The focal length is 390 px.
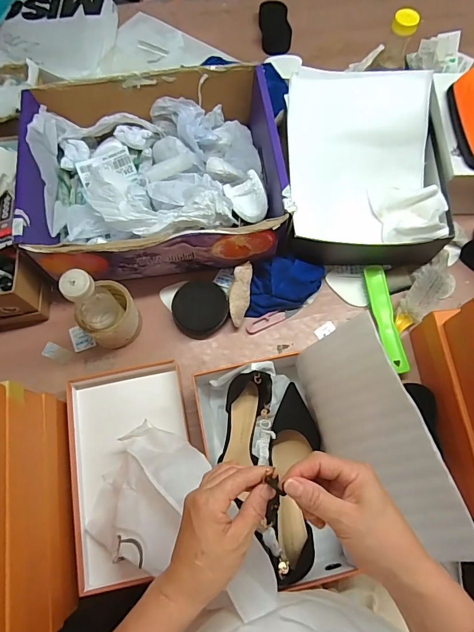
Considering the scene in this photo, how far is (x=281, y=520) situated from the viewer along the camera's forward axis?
53.3 cm

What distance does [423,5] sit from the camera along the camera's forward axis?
957 mm

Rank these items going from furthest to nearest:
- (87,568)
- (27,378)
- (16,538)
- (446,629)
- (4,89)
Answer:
(4,89)
(27,378)
(87,568)
(16,538)
(446,629)

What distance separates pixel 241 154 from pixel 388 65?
306 millimetres

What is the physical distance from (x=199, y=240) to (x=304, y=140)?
11.48 inches

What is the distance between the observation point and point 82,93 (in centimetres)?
69.7

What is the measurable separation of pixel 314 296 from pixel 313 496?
1.346ft

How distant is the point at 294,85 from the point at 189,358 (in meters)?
0.510

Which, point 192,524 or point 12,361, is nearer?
point 192,524

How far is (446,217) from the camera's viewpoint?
0.640 m

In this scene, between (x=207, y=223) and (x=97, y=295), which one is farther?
(x=207, y=223)

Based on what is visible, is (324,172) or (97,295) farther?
(324,172)

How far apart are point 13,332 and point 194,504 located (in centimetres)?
49.9

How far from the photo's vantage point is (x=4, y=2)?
0.907 meters

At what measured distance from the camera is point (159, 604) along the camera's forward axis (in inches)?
12.62

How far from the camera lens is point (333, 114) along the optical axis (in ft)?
2.271

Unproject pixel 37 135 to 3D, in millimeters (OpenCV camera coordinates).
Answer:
(-324, -293, 641)

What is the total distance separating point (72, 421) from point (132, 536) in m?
0.199

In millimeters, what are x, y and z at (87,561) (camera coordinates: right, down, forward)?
(-211, 347, 544)

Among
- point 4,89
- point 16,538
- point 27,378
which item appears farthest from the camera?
point 4,89

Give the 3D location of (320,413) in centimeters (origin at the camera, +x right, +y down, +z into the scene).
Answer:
(11.4, 13.3, 53.1)

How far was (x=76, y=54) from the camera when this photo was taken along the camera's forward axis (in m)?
0.859

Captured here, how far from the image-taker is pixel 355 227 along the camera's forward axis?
69.1cm
